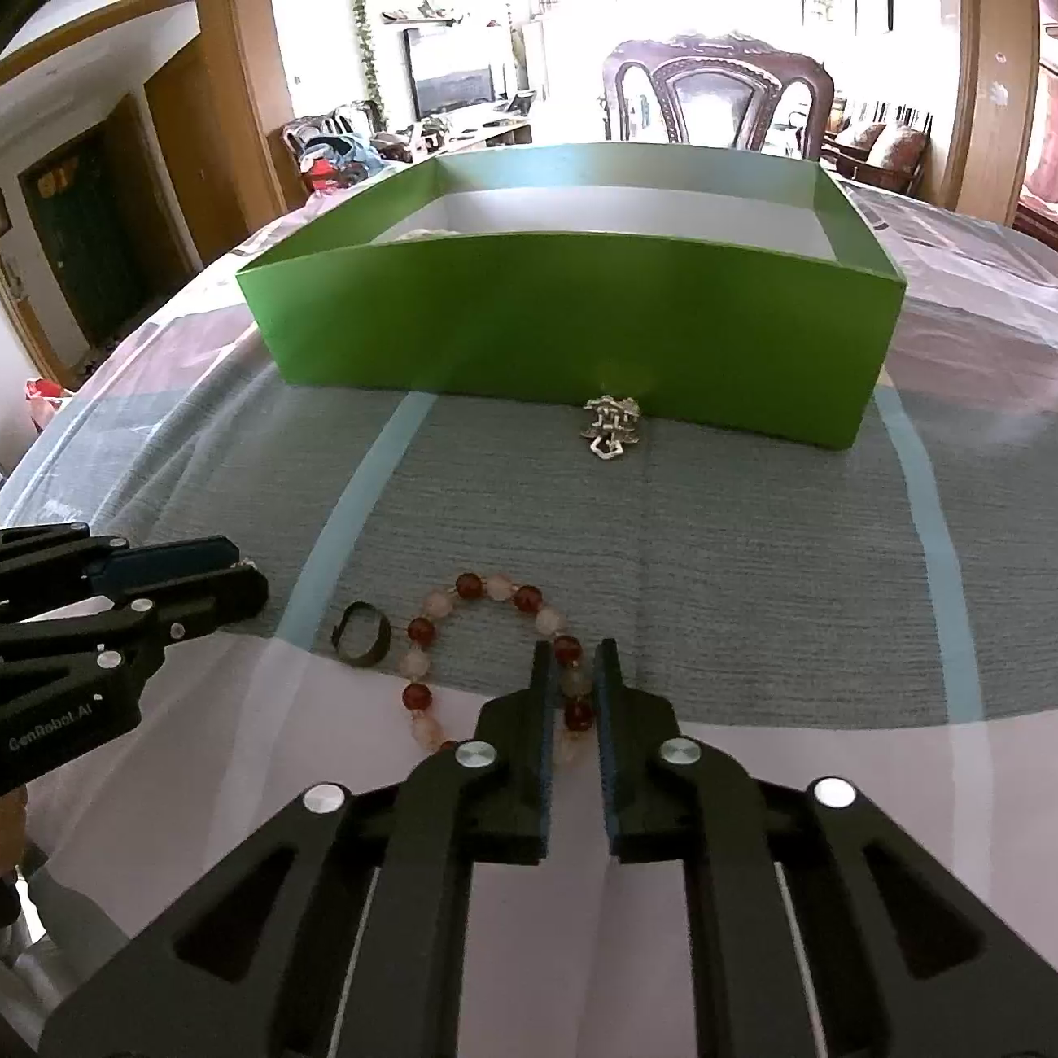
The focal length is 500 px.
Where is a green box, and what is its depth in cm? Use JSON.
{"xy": [736, 295], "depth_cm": 13.5}
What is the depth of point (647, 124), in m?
3.64
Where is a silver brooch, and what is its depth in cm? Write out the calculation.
Location: (614, 427)
Endpoints: (607, 459), (614, 398)
Apparent span = √((614 − 607)² + (459 − 398)²) = 61 px
Physical span ≈ 2.2 cm
Depth = focal length × physical span ÷ apparent span = 500 × 2.2 ÷ 61 = 18.0 cm
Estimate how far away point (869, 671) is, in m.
0.12
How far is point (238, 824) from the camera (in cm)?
10.1
